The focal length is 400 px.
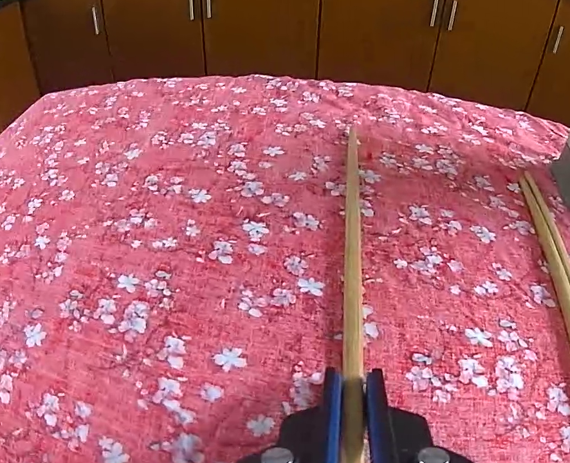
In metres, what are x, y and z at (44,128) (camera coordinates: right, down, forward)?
(-0.202, -0.091, 0.278)

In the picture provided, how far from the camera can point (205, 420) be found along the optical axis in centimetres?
11.5

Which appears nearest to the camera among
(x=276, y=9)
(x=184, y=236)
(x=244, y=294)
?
(x=244, y=294)

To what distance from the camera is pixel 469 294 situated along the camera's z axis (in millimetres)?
147

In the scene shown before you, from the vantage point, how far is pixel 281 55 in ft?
3.954

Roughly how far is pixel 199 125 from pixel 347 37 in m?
1.065

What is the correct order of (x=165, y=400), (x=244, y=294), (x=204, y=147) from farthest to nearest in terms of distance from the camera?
(x=204, y=147) > (x=244, y=294) > (x=165, y=400)

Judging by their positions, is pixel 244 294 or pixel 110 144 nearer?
pixel 244 294

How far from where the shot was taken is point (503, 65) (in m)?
1.090

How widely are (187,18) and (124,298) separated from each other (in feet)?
4.097

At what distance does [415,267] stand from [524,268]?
0.177ft

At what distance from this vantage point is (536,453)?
9.6 cm

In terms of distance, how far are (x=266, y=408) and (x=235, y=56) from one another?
1.285 metres

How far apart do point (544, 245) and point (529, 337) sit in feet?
0.191

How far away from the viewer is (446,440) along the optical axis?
10.5 cm

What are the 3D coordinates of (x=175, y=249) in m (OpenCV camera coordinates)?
(-0.048, 0.007, 0.171)

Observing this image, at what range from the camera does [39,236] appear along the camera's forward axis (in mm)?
183

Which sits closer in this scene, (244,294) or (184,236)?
(244,294)

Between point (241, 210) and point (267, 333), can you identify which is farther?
point (241, 210)

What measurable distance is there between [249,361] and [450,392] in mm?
70

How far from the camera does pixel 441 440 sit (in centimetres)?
10.5

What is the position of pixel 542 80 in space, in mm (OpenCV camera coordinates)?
(845, -562, 1084)

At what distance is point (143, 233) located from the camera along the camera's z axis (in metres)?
0.179
